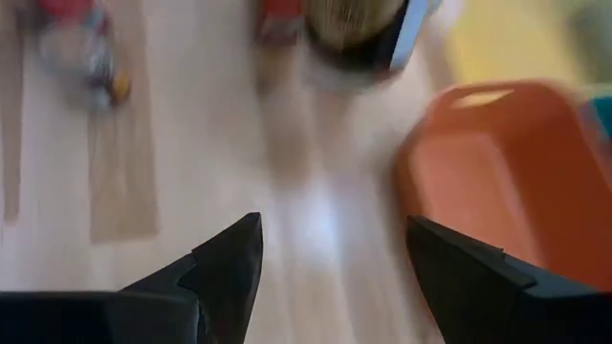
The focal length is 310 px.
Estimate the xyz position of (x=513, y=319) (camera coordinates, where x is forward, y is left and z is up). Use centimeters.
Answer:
(6.1, -4.0, -2.9)

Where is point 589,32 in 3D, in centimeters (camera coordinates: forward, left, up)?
(35.9, -32.6, 16.4)

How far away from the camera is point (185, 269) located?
0.216 ft

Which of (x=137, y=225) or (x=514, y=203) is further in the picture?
(x=514, y=203)

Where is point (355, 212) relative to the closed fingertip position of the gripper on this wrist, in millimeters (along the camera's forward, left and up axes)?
(158, -28, -15)

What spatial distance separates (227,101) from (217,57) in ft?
0.147

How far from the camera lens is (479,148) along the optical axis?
305 mm

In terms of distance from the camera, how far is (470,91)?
8.97 inches

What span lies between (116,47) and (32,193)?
0.134m

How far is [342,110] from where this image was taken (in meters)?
0.291

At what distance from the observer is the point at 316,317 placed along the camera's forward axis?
23.8 cm

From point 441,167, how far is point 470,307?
0.237m

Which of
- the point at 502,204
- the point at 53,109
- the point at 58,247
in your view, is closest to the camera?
the point at 58,247

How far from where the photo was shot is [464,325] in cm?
7.6

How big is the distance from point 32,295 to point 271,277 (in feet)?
0.706

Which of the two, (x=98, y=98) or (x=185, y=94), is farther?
(x=185, y=94)

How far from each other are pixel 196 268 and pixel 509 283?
0.210 feet

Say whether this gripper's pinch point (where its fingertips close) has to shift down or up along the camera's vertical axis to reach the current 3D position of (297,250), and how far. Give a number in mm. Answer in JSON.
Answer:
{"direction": "down", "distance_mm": 44}

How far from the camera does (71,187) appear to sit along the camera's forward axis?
0.749 feet

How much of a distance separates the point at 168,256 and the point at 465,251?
21.4 cm

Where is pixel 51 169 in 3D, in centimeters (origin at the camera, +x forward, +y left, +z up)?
(22.9, 19.3, 0.3)

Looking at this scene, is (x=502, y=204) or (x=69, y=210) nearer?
(x=69, y=210)

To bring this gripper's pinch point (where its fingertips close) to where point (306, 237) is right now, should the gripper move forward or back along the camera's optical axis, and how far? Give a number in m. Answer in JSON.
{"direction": "forward", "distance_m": 0.144}

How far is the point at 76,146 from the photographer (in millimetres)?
236

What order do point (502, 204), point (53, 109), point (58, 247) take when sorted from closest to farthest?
point (58, 247), point (53, 109), point (502, 204)

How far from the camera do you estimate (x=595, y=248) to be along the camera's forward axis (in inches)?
9.62

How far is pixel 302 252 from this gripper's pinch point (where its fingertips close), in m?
0.148
